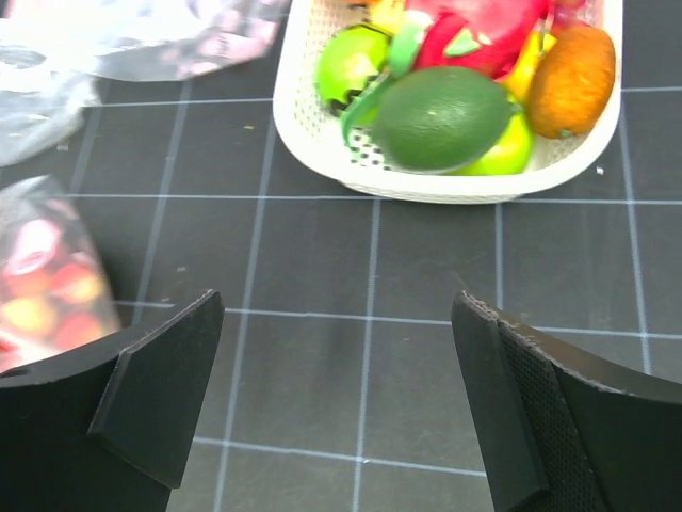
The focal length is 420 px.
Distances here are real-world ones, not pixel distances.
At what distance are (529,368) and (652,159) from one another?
0.35 m

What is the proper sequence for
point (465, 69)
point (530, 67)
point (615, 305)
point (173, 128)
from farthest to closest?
point (173, 128), point (615, 305), point (530, 67), point (465, 69)

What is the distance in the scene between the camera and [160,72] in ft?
1.37

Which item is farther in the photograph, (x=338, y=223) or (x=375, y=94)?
(x=338, y=223)

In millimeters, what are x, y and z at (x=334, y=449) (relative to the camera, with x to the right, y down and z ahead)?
(-7, 150, 322)

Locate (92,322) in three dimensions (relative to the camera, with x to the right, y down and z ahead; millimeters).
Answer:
(-212, 57, 350)

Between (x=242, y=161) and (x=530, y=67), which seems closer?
(x=530, y=67)

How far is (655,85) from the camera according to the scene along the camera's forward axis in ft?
1.19

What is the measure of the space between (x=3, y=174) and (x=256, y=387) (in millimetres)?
373

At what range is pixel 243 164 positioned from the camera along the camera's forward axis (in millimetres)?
406

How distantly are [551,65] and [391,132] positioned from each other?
0.11 meters

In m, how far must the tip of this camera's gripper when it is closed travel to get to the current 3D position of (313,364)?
0.21

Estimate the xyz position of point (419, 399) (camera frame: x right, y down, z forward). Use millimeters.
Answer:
(59, 111, 322)

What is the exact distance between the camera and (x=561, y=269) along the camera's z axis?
33.2 centimetres

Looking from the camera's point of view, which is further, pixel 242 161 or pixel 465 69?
pixel 242 161

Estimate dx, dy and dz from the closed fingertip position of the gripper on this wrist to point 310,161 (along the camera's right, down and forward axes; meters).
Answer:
(-0.020, -0.085, 0.147)

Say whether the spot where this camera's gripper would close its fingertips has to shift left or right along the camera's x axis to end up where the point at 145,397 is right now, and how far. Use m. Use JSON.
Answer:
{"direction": "left", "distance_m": 0.042}

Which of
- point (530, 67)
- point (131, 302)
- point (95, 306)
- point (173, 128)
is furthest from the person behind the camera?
point (173, 128)

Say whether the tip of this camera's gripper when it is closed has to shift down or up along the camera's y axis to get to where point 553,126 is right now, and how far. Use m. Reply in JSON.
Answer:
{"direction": "up", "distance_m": 0.101}

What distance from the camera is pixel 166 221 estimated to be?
1.319 ft

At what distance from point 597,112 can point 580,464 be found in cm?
25.2

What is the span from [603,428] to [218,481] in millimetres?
335

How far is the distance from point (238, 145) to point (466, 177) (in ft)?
0.78

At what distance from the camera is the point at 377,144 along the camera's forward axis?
275 mm

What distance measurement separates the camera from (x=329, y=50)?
331 millimetres

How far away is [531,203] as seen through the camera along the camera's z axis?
0.35m

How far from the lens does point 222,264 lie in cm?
38.1
